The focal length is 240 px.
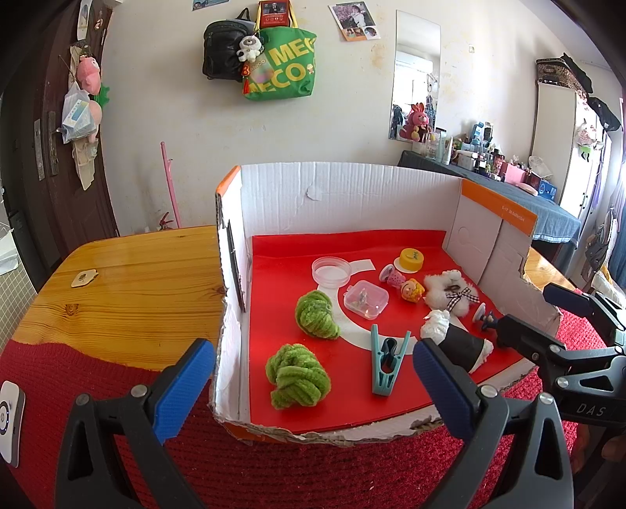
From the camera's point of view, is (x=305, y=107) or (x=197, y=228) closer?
(x=197, y=228)

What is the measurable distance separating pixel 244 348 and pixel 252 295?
63mm

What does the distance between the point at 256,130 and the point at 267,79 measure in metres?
0.310

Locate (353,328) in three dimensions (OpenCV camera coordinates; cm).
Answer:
(3.3, 4.7, 19.4)

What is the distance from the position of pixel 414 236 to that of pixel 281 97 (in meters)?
1.003

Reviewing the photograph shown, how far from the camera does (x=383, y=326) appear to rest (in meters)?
0.196

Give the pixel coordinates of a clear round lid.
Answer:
[331, 270]

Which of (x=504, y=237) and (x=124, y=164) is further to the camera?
(x=124, y=164)

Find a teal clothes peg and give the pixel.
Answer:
[385,362]

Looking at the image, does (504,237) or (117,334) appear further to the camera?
(504,237)

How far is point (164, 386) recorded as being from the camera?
66 millimetres

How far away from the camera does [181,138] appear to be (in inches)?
39.79

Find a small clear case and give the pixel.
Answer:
(366, 300)

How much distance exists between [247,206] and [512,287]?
301mm

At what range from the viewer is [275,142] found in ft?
3.665

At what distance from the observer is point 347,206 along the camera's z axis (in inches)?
10.40

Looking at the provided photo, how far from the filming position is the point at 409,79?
93.5cm

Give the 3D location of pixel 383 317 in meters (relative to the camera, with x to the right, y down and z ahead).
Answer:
(0.062, 0.041, 0.206)

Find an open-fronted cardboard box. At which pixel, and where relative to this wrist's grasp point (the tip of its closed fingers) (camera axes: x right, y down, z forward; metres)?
(344,196), offset (0.035, -0.119, 0.127)

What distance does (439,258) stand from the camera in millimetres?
288

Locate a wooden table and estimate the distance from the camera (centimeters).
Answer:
(117, 290), 22.4 centimeters

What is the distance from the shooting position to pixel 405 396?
13.8cm

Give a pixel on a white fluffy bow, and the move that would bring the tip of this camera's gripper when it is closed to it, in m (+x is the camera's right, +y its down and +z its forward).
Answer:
[450,294], offset (0.135, -0.013, 0.079)
